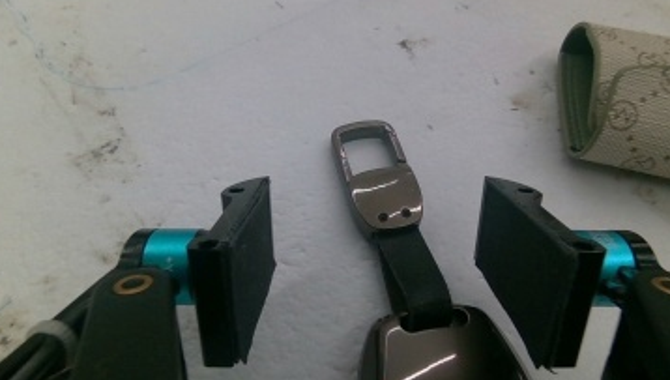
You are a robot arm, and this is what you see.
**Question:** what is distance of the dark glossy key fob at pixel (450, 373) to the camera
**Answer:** around 77 mm

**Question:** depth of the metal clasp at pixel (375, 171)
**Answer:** around 127 mm

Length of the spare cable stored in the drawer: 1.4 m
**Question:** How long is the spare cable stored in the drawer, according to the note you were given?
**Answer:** The spare cable in the drawer is 1.4 m long.

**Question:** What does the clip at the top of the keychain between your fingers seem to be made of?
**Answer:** It seems to be made of polished dark grey metal.

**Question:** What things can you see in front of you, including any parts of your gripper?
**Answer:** I can see my two black gripper fingers, a dark glossy key fob with a strap and metal clip, and part of a beige patterned item with a green inside, all on a marked white surface.

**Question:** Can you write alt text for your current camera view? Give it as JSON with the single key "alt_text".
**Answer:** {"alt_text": "A robot gripper's open fingers on either side of a shiny keychain lying on a scuffed pale surface, with a patterned item at the upper right."}

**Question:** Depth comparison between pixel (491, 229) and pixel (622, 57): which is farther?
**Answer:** pixel (622, 57)

